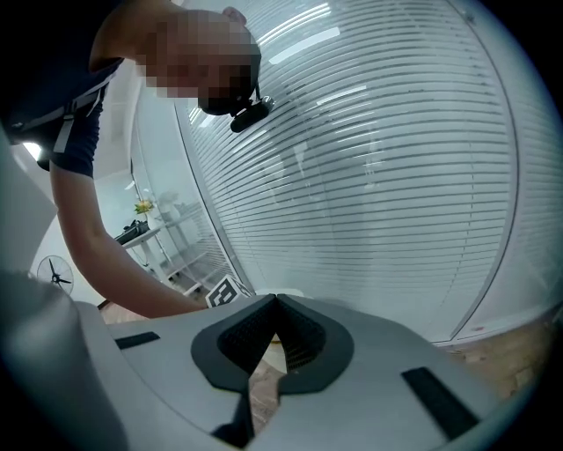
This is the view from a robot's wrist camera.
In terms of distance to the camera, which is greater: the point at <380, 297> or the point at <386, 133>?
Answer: point at <380, 297>
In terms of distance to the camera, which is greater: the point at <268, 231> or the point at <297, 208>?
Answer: point at <268, 231>
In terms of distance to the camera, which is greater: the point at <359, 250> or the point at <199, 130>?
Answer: point at <199, 130>
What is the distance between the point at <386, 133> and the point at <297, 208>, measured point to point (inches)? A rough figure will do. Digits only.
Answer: 11
